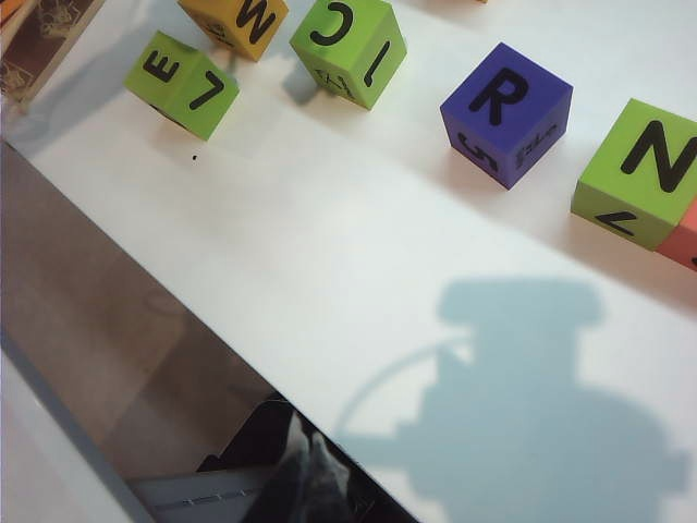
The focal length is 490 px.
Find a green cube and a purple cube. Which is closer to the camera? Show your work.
Green cube: pixel (172, 76), depth ≈ 35.7 cm
Purple cube: pixel (506, 113), depth ≈ 27.2 cm
Compare the depths: 27.2 < 35.7
Closer to the camera: purple cube
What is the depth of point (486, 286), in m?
0.304
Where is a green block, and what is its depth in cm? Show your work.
Position in the image: (637, 185)
Edge pixels: (615, 233), (673, 114)
Span in pixels = √((673 − 615)² + (233 − 114)²) = 132 px
Actual span ≈ 6.7 cm
Distance = focal length × actual span / span in pixels = 490 × 6.7 / 132 = 24.9 cm
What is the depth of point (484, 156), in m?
0.296
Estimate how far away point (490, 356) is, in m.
0.294
